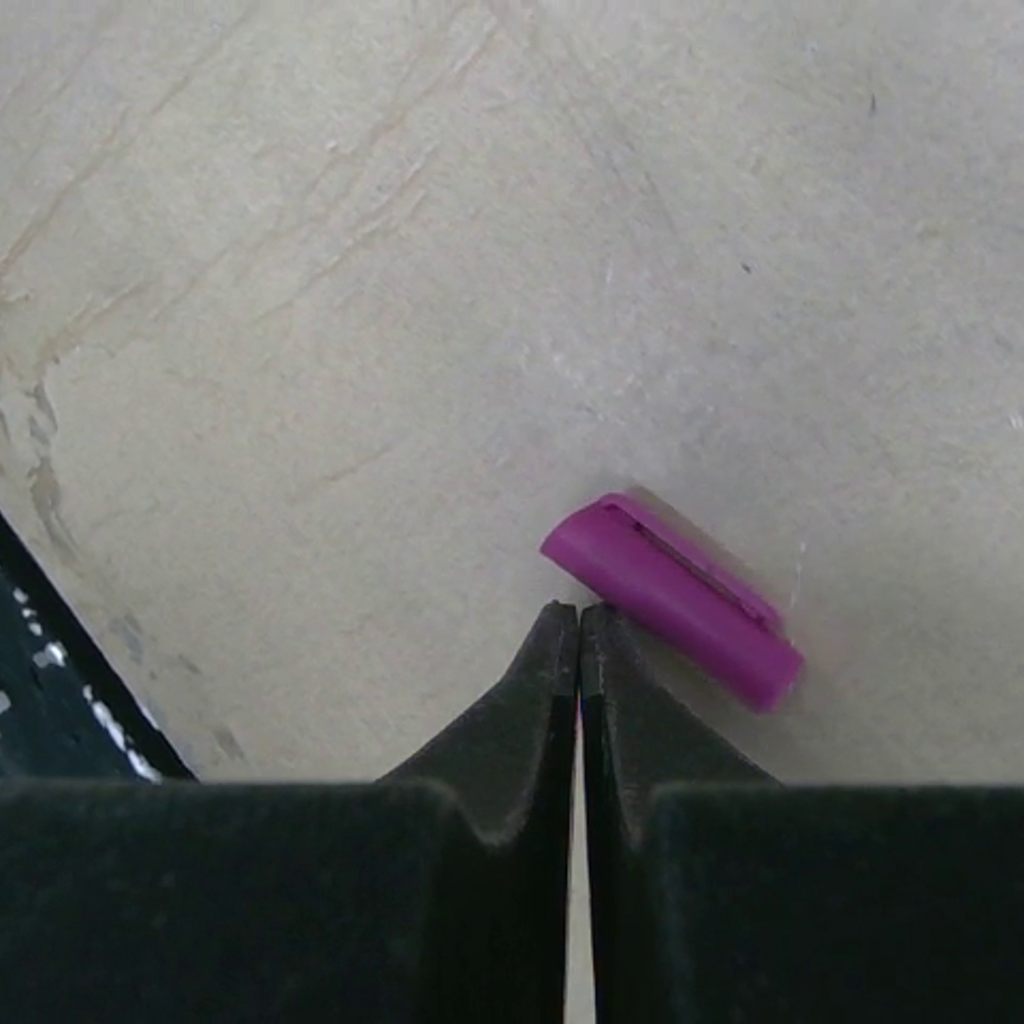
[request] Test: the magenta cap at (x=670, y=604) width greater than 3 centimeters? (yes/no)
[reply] no
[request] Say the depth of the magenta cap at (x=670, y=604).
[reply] approx. 14 centimeters
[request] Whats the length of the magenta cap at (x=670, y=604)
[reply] approx. 4 centimeters
